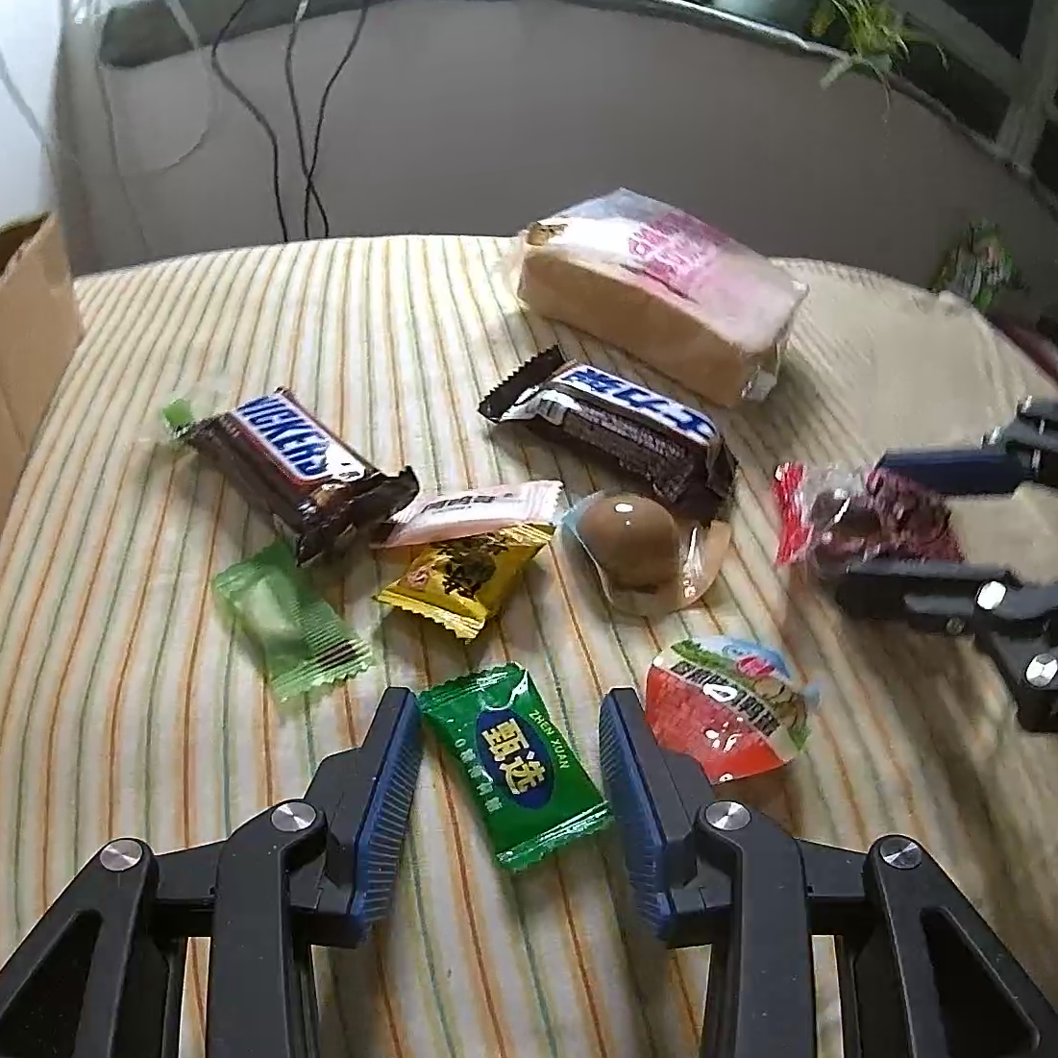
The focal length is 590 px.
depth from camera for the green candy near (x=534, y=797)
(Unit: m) 0.109 m
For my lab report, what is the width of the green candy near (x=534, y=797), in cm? 2.1 cm
